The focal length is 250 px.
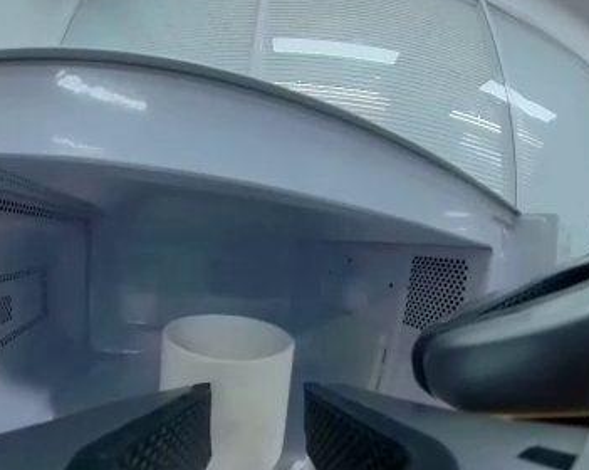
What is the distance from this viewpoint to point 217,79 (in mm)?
65

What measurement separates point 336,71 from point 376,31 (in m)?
0.314

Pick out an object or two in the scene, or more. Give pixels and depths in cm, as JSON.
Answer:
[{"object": "cup", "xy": [227, 378], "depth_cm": 11.2}]

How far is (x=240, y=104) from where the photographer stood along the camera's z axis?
0.070m

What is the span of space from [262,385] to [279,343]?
0.097 ft

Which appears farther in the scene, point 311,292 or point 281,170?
point 311,292

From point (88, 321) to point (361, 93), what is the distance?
1.105 metres

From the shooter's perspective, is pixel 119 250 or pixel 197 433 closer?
pixel 197 433

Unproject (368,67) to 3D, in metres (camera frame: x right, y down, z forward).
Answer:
(0.315, -0.687, 0.951)

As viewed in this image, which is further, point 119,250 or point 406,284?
point 119,250

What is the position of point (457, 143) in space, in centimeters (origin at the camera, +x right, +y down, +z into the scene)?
(67.0, -37.9, 94.9)

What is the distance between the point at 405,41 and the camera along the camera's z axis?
3.160ft

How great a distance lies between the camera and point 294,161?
0.257 ft

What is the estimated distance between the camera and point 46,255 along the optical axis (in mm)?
181

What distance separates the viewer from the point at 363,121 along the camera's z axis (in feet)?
0.285

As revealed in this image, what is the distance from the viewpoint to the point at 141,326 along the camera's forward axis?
0.290m

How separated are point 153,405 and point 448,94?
1.320 meters

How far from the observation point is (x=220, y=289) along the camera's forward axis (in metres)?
0.332
